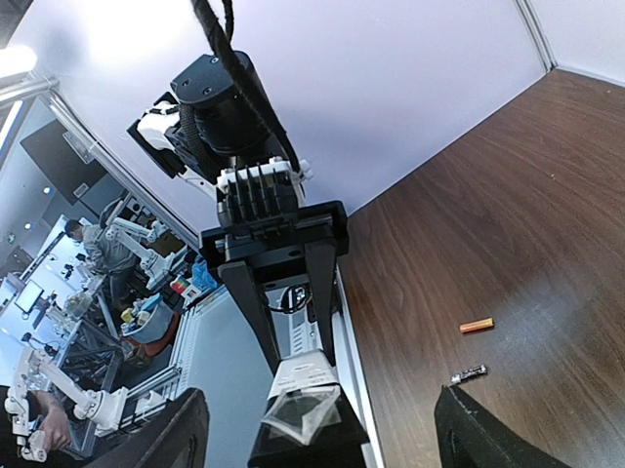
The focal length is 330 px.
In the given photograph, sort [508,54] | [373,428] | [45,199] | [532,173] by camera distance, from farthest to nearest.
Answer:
[45,199] → [508,54] → [532,173] → [373,428]

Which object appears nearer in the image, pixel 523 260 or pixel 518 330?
pixel 518 330

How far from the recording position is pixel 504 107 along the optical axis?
2.085ft

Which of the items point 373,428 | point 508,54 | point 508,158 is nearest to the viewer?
point 373,428

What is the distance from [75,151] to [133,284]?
99.20 inches

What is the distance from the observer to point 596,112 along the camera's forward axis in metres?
0.433

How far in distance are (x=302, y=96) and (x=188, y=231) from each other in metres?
0.436

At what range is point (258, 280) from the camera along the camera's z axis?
230mm

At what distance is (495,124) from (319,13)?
1.436 feet

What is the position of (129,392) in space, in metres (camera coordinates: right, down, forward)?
(-0.577, 0.493, 0.823)

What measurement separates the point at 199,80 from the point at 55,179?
733mm

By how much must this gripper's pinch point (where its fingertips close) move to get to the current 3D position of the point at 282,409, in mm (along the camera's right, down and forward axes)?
(-13, 1, 2)

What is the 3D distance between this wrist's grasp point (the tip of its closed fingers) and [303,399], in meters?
0.010

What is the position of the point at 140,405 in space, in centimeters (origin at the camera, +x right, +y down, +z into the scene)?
(-50.4, 49.3, 76.2)

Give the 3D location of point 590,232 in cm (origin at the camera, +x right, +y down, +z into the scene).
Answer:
(35.9, 0.1, 33.4)

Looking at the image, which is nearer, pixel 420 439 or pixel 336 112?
pixel 420 439

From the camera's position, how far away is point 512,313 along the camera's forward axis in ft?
1.154

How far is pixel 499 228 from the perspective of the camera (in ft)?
1.479

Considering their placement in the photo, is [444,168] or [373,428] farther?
[444,168]

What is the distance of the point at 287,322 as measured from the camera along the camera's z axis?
63.2cm

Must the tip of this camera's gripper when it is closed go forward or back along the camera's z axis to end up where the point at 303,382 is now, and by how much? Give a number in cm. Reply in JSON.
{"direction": "forward", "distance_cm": 3.1}

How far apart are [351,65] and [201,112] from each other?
0.536 metres

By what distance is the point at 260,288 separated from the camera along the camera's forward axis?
214 millimetres

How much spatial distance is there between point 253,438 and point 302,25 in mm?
771

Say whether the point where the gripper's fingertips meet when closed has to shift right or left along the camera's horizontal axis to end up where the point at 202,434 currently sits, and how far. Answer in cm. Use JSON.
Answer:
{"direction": "left", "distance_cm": 3.8}

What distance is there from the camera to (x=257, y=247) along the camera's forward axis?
0.675 feet

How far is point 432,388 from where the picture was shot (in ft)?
1.178
